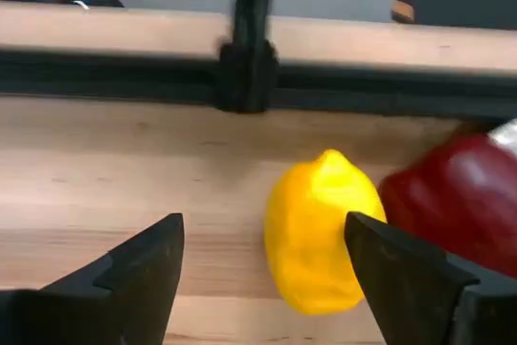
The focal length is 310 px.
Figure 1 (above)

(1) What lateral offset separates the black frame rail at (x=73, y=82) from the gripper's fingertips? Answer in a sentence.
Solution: The left-right offset of the black frame rail at (x=73, y=82) with respect to the end effector is 0.087 meters to the left.
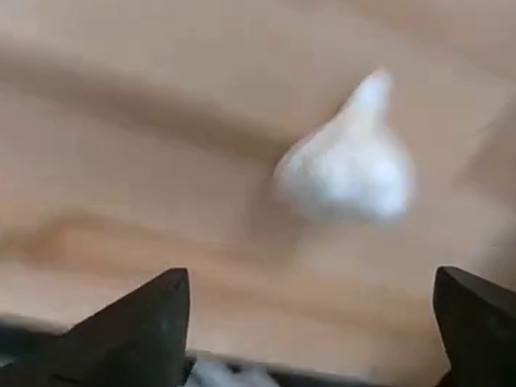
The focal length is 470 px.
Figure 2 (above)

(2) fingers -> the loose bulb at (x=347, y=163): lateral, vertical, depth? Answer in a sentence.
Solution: The end effector reaches the loose bulb at (x=347, y=163) with its fingertips after moving 0.006 meters to the right, 0.026 meters up and 0.015 meters forward.
